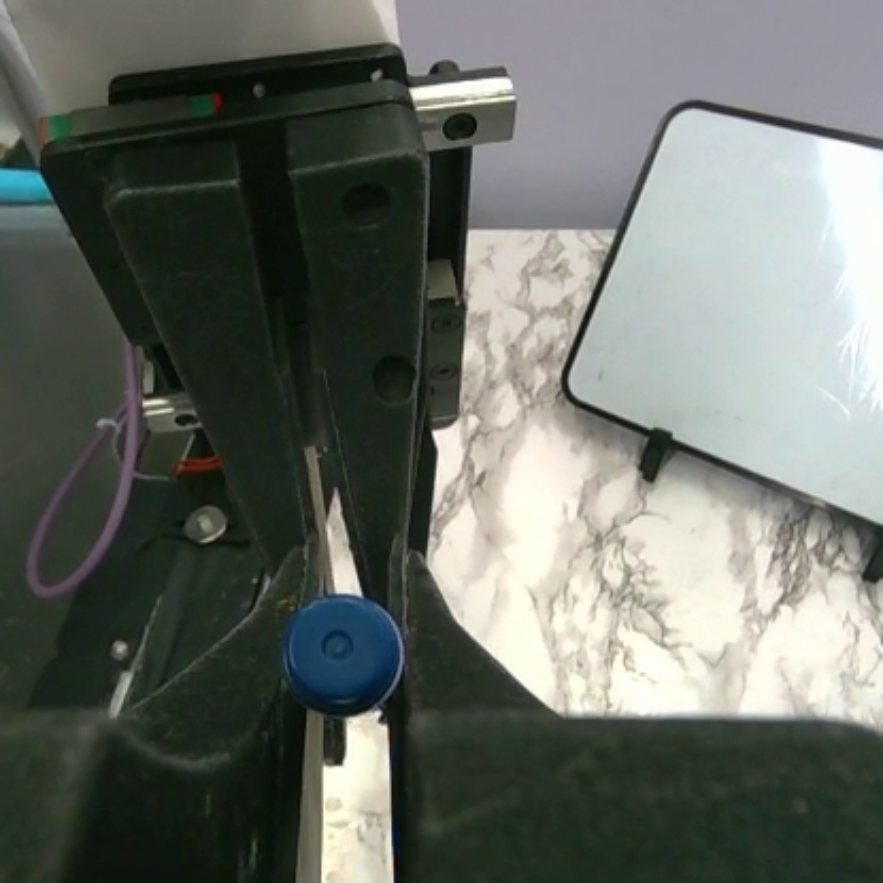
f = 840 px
Please find the distance between the blue-ended marker at 341,645 and the gripper's fingertips. I need it in cm. Leave out the unit. Answer: 5.7
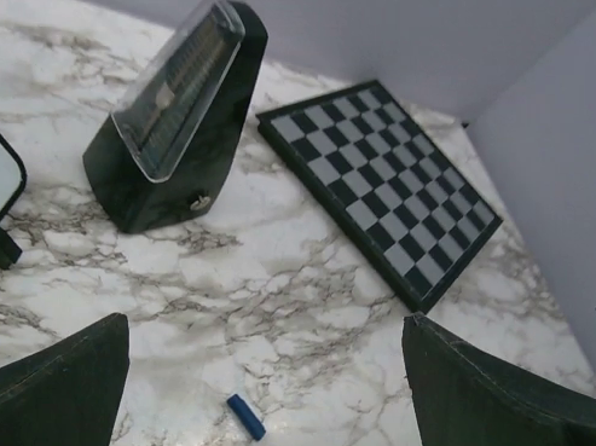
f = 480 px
Please find the distance between the blue-ended marker at 237,404 and the gripper's fingertips. I need it in cm. Leave out the unit. Answer: 26.5
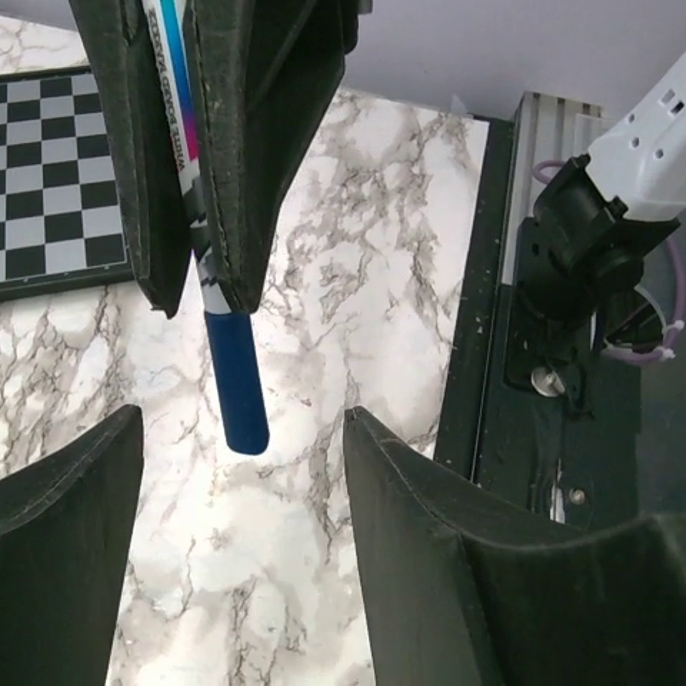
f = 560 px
Please find the distance between the blue-ended marker at 230,339 and the gripper's fingertips. I need it in cm. Leave out the unit. Answer: 2.7
